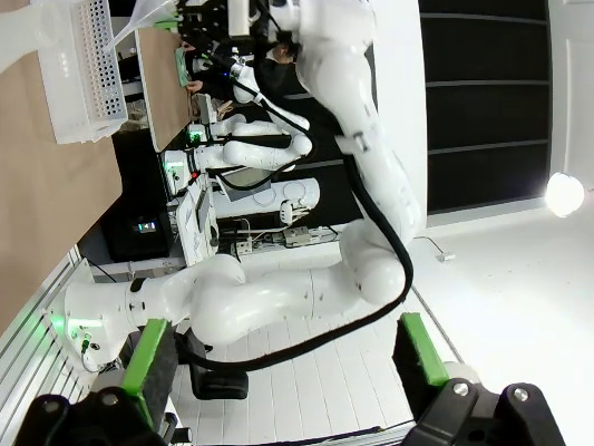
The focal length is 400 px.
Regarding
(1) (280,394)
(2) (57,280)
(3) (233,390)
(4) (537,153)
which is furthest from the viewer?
(4) (537,153)

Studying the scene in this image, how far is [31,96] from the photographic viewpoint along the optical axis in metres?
0.506

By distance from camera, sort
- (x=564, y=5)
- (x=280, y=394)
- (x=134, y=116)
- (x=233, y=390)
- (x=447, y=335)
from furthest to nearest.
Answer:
1. (x=564, y=5)
2. (x=447, y=335)
3. (x=280, y=394)
4. (x=134, y=116)
5. (x=233, y=390)

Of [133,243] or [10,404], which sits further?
[133,243]

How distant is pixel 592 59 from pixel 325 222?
4.251 meters

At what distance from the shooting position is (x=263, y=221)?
5.056 meters

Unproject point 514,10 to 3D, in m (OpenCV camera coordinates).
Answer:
(2.958, -2.838, 4.364)

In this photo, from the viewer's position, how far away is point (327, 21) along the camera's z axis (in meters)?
0.548

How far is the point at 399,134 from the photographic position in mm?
4713

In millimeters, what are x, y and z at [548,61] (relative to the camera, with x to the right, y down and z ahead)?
(3646, -2287, 4694)

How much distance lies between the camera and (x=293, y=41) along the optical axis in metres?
0.584

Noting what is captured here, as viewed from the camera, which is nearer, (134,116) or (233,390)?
(233,390)

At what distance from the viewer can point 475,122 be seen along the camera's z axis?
16.205 feet

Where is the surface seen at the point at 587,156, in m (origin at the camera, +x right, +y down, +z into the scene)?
(3.975, -0.875, 4.450)

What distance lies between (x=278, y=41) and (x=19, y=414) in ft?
2.500

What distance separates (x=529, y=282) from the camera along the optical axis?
156.49 inches

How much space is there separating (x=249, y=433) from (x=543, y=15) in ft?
20.088

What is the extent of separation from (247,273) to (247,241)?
1.836 ft

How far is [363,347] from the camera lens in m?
3.403

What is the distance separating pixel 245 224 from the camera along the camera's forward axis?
4.989 meters

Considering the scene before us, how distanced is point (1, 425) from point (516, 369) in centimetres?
355.9

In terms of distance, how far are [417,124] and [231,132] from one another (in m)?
2.839
